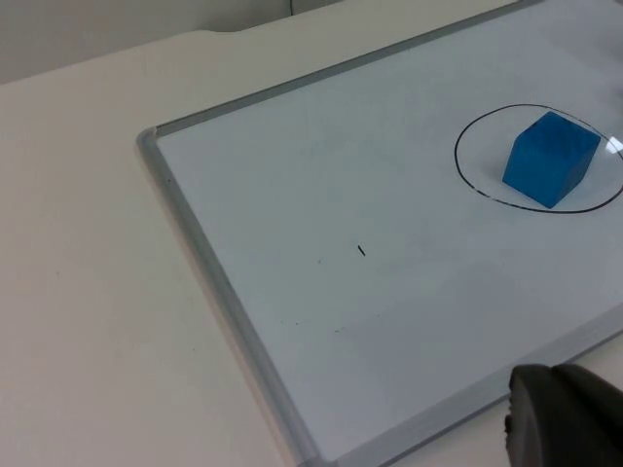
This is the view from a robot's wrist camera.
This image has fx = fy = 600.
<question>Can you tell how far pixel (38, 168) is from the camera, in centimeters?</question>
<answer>About 57.2 cm from the camera.</answer>
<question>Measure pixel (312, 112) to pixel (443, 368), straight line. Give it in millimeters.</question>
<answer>About 305 mm, straight-line.</answer>
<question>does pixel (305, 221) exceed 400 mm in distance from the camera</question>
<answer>yes</answer>
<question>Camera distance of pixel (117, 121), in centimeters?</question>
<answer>61.2 cm, roughly.</answer>
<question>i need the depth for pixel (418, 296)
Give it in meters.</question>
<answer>Close to 0.457 m.</answer>
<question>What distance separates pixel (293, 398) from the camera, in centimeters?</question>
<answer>That's 40.8 cm.</answer>
